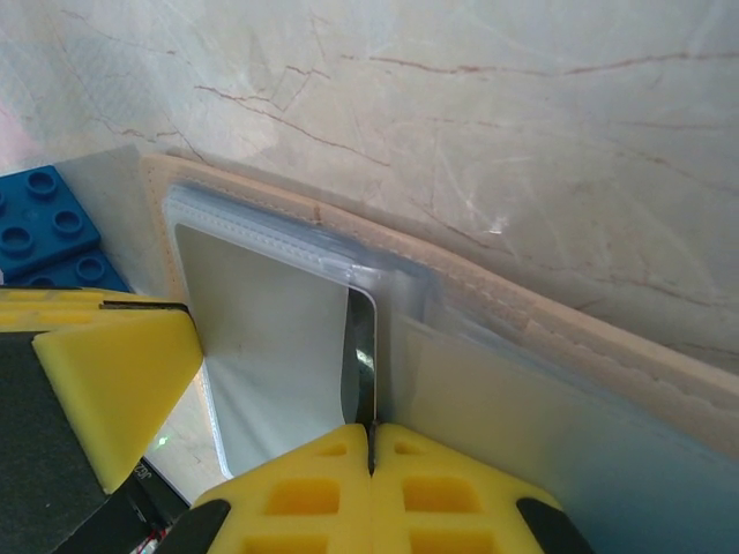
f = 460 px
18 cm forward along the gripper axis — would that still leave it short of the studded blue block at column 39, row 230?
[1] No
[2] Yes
[1] No

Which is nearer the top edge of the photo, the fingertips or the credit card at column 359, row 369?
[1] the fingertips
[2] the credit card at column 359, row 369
[2] the credit card at column 359, row 369

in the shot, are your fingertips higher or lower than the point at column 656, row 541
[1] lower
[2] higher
[2] higher

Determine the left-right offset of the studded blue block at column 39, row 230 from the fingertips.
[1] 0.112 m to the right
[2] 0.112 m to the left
[2] 0.112 m to the left

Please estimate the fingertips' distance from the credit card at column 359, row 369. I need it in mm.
21 mm.

